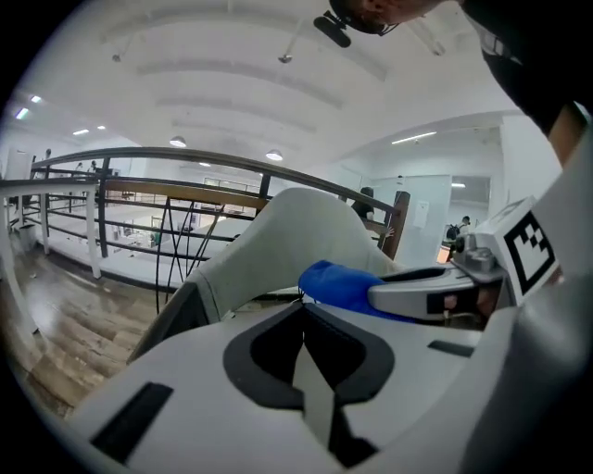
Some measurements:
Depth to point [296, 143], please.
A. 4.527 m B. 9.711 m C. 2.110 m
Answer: A
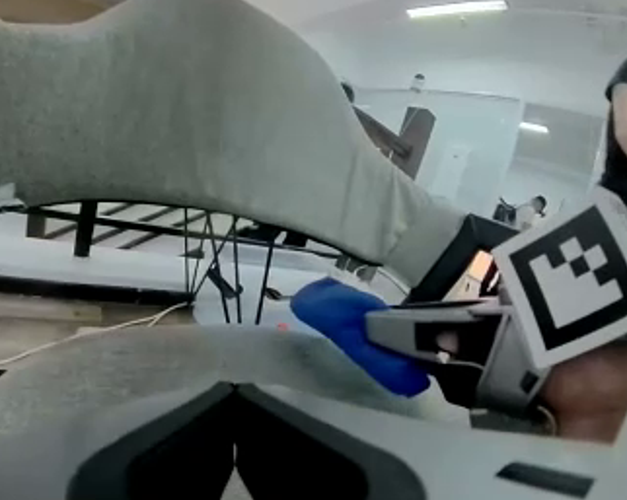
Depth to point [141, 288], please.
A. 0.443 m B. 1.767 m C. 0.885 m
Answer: C
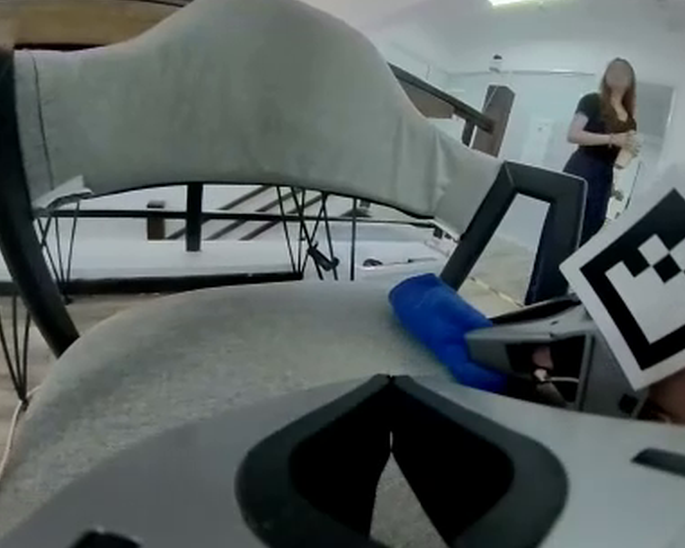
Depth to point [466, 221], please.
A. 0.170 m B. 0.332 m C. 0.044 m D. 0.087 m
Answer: B
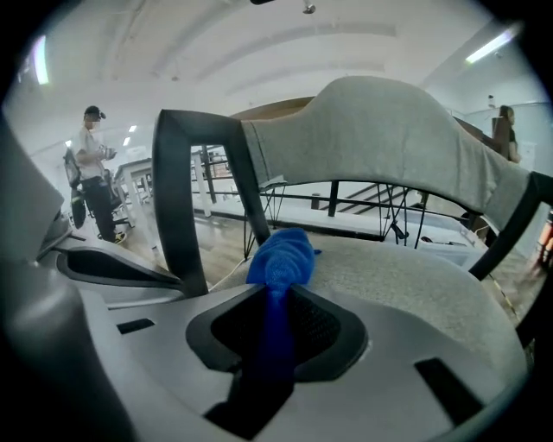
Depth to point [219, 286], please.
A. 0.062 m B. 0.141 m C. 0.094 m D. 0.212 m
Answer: B
